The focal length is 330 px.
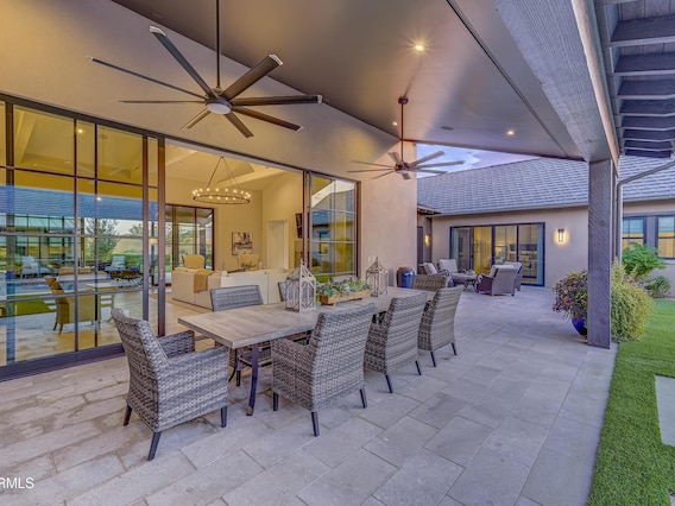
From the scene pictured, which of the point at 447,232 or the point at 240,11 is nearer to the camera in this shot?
the point at 240,11

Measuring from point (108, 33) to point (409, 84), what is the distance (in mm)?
4044

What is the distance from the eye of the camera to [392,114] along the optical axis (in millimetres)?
6703

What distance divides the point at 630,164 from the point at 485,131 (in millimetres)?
6513

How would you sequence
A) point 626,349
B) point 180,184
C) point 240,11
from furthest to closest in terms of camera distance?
point 180,184
point 626,349
point 240,11

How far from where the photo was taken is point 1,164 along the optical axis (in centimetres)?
323

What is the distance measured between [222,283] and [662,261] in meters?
10.8

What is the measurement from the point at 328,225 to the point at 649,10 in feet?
17.4

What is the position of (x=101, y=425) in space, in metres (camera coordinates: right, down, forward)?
(-1.81, 1.32, 2.46)

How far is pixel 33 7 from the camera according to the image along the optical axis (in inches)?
128

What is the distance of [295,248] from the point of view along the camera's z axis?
11110 mm

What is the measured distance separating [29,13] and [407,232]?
25.6 feet

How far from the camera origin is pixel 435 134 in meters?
7.80

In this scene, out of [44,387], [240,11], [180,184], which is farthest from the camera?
[180,184]

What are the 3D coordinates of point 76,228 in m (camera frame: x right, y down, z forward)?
(-3.04, -0.28, 3.74)

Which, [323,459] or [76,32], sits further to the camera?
[76,32]

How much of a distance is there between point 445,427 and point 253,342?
162 cm

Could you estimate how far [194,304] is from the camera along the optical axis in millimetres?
7566

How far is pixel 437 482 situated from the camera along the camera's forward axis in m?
1.95

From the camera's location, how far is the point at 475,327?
18.8ft

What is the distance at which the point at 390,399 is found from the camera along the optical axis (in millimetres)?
3002

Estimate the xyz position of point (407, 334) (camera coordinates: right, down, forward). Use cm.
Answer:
(69, 81, 329)

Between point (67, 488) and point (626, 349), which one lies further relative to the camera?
point (626, 349)
